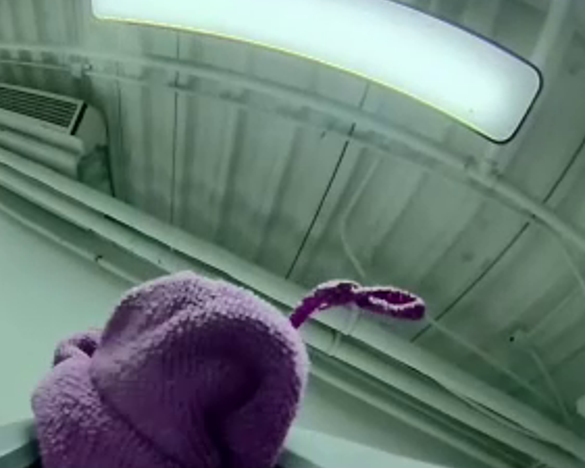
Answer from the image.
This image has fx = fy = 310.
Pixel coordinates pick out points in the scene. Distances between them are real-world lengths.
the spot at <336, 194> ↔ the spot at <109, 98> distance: 1.2 m
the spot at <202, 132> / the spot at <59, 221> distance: 1.2 m
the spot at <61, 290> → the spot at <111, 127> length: 1.0 m
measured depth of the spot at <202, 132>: 1.4 m
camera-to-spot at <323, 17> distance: 0.7 m
